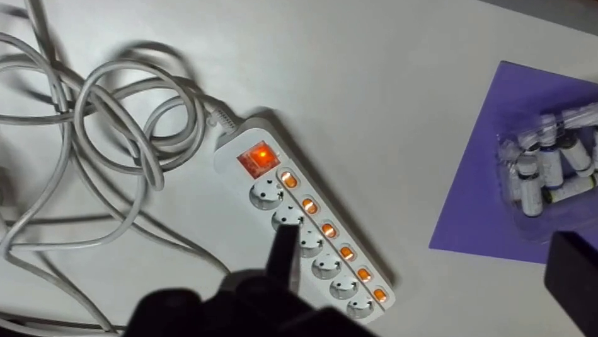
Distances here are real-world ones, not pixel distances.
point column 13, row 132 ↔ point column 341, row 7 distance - 37.1cm
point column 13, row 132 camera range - 52.1cm
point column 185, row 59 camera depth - 50.2cm
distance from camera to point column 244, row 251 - 60.3cm
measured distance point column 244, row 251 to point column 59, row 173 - 22.7cm
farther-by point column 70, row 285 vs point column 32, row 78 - 10.7cm
